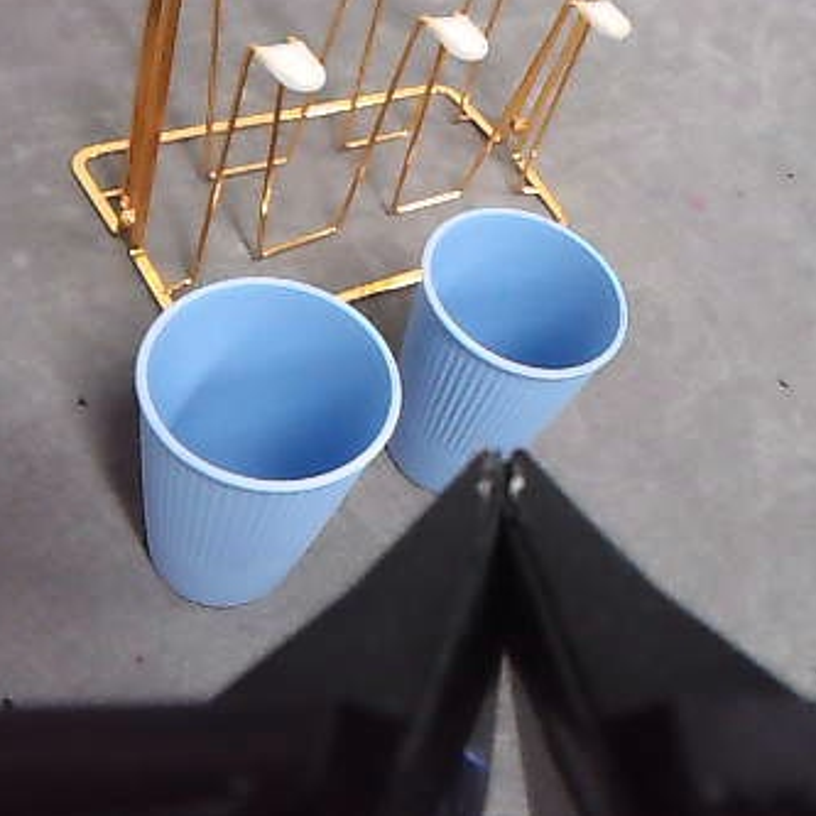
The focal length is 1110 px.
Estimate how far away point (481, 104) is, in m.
0.673
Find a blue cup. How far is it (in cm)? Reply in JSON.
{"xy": [268, 385], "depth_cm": 40.8}
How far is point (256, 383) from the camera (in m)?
0.407
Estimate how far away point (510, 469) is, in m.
0.123
